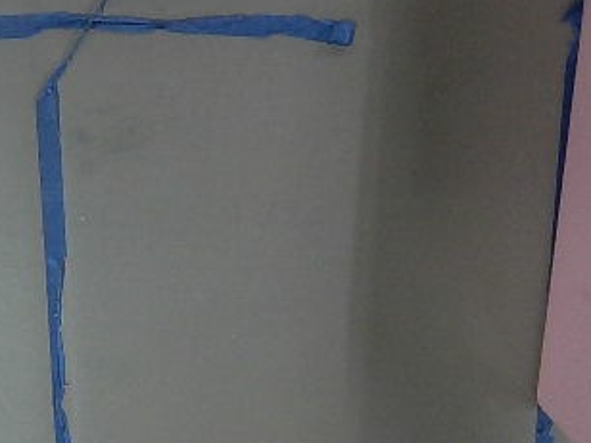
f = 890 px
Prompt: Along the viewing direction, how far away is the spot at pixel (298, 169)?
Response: ~40.5 centimetres.

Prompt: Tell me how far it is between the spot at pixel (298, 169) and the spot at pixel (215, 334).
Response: ~8.4 centimetres.

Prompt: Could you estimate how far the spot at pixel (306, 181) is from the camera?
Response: ~40.6 centimetres.

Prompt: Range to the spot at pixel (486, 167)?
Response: ~42.2 centimetres.

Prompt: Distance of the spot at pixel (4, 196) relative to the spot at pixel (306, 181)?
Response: ~13.4 centimetres.

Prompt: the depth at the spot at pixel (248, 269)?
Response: ~40.7 centimetres.

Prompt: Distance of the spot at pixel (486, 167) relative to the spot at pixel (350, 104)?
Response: ~7.0 centimetres.

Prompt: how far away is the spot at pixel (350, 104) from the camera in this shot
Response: ~40.5 centimetres.

